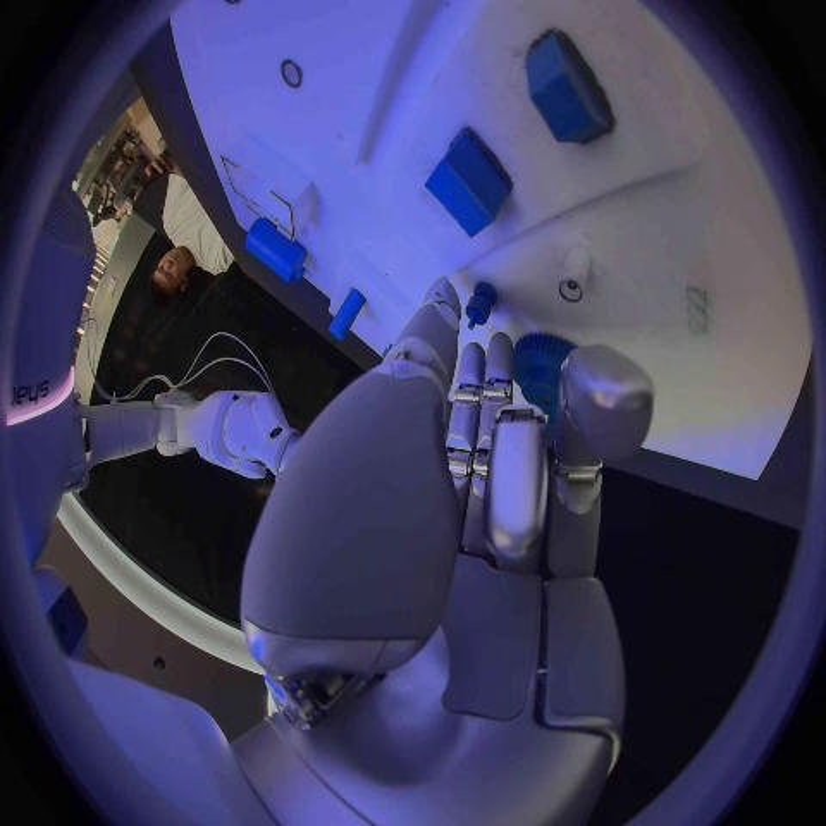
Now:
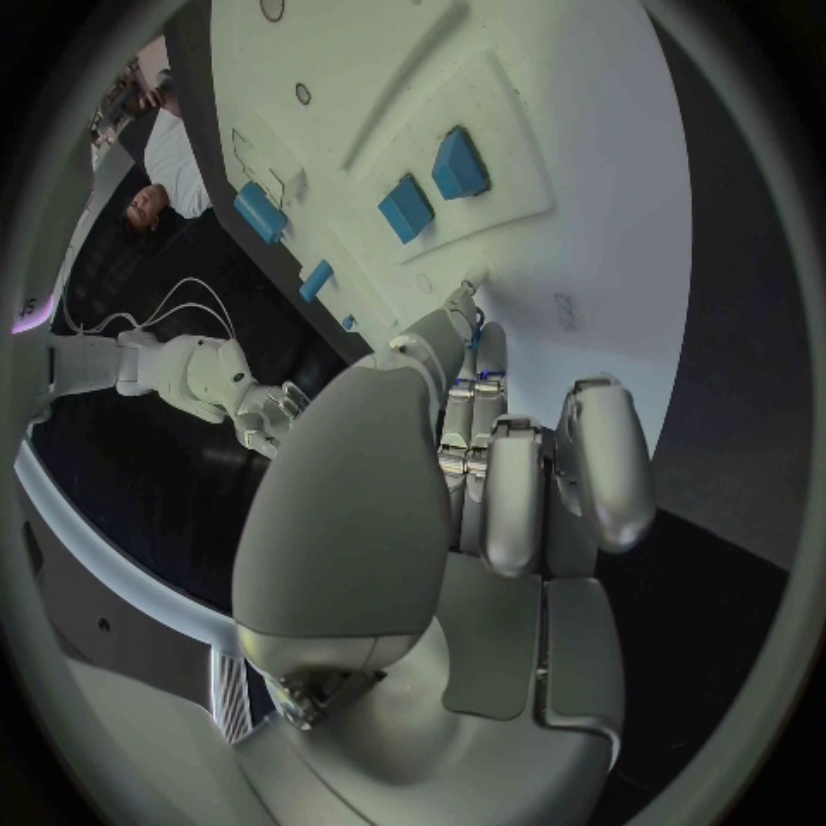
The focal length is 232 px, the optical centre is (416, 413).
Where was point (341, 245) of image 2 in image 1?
[373, 265]
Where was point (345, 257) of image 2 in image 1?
[378, 279]
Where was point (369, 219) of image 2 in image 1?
[406, 218]
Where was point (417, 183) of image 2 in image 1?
[480, 140]
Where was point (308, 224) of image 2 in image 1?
[330, 250]
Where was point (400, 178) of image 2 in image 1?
[450, 140]
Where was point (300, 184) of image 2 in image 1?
[312, 203]
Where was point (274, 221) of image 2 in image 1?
[291, 255]
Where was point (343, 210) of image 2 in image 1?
[369, 219]
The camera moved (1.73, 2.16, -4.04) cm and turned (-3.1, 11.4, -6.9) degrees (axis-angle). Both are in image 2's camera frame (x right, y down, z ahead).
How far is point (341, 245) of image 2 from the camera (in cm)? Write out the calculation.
Same point in image 1: (373, 265)
Lens distortion: too large to triangulate
Estimated depth ≈ 18.6 cm
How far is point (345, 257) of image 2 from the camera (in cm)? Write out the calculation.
Same point in image 1: (378, 279)
Lens distortion: too large to triangulate
Estimated depth ≈ 19.3 cm
